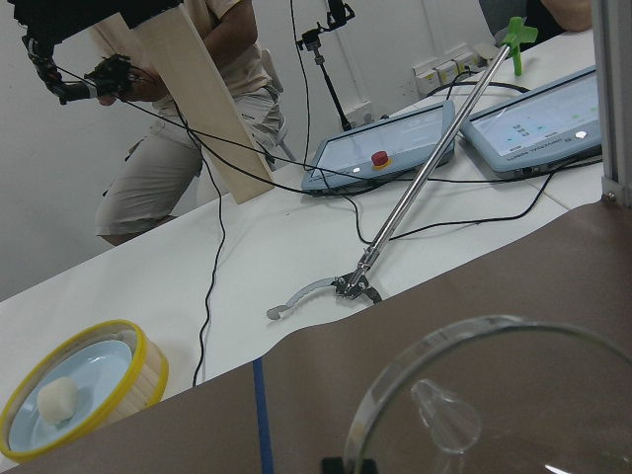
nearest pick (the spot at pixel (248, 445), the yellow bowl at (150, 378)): The spot at pixel (248, 445)
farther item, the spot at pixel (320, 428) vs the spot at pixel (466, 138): The spot at pixel (466, 138)
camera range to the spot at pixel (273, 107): 133.0 cm
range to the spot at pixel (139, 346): 61.4 cm
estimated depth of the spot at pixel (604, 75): 35.2 cm
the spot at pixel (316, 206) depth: 86.2 cm
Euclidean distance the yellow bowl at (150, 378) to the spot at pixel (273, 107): 92.6 cm
